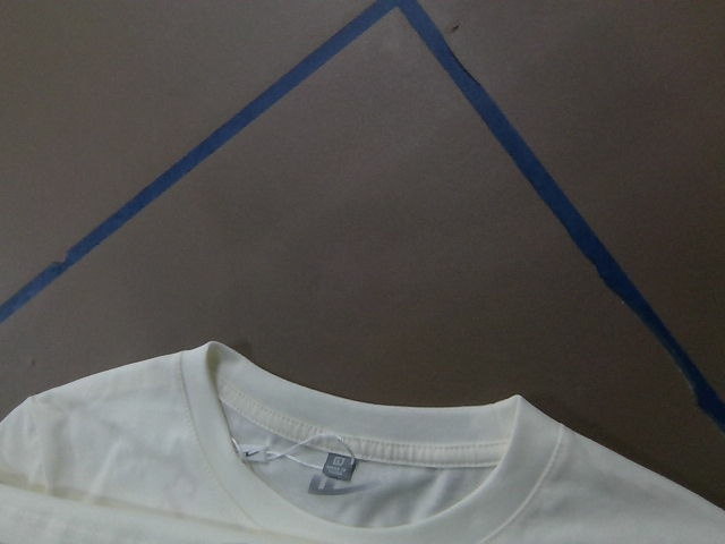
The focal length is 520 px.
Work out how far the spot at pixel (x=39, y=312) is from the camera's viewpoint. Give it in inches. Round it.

13

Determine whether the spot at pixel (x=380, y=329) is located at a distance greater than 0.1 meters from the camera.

yep

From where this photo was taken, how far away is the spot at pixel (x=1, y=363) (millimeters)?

332

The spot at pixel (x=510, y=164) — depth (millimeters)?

265

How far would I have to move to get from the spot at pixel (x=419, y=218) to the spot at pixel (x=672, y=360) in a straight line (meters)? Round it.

0.14

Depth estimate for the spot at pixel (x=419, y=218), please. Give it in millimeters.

275

